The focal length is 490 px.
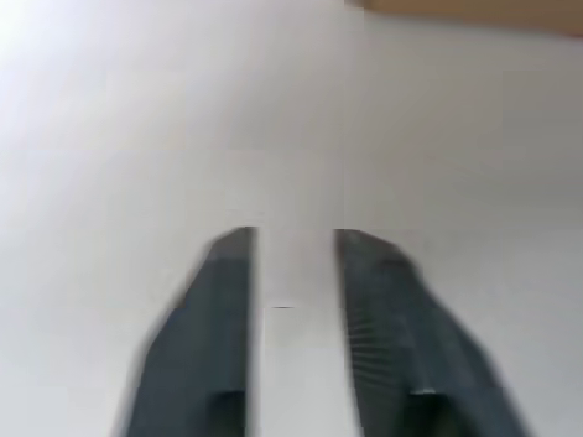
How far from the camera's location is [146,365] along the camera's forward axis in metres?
0.06

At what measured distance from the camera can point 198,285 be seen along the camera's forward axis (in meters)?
0.07

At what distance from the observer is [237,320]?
68 mm

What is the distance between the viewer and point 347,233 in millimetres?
93

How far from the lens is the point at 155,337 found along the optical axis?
0.215ft

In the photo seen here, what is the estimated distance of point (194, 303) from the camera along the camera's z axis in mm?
69

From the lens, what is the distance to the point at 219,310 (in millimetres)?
68

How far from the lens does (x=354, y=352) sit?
0.08 m
